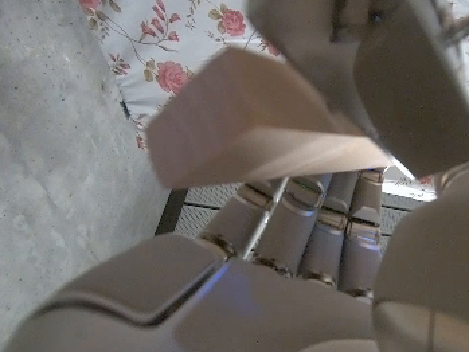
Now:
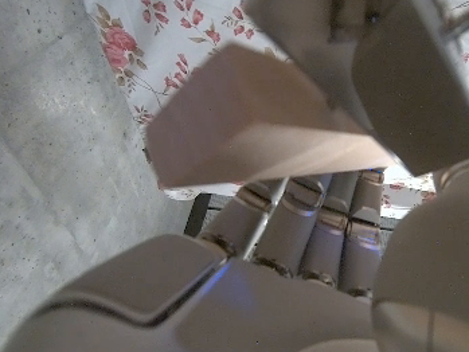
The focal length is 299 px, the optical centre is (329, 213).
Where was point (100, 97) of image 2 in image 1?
[73, 42]
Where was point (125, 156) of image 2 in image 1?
[103, 110]
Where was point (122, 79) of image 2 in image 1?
[95, 22]
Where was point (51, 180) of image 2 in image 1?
[18, 128]
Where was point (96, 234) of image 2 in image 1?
[71, 189]
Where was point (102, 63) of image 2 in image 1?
[75, 5]
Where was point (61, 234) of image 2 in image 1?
[31, 186]
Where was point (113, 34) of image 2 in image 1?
out of view
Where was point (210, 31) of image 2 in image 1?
out of view
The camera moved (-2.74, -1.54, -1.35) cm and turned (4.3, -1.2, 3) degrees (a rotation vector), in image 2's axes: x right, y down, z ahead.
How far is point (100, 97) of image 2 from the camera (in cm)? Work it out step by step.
Match in image 1: (73, 42)
Lens distortion: small, but non-square pixels can throw off triangulation
Estimated depth ~ 79.3 cm
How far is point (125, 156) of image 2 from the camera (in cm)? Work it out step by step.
Match in image 1: (103, 110)
Lens distortion: small, but non-square pixels can throw off triangulation
Estimated depth ~ 94.8 cm
